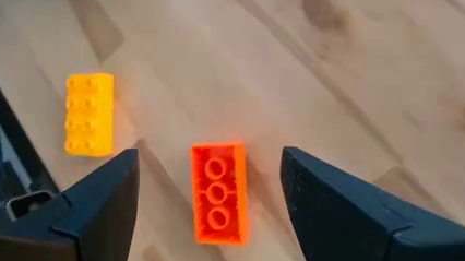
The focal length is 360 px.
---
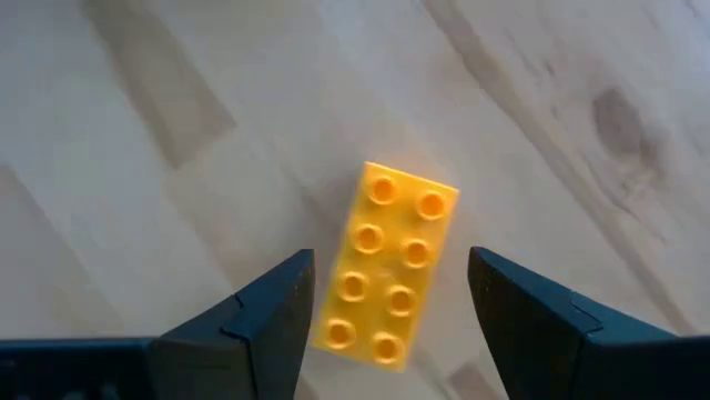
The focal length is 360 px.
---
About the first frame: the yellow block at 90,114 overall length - 63 mm
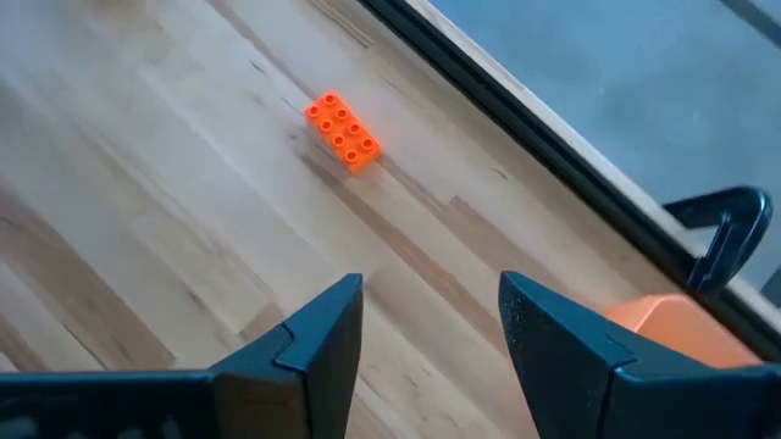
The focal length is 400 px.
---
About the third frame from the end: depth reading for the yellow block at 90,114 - 271 mm
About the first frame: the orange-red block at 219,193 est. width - 34 mm
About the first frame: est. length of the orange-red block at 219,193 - 66 mm
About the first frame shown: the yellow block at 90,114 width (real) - 37 mm
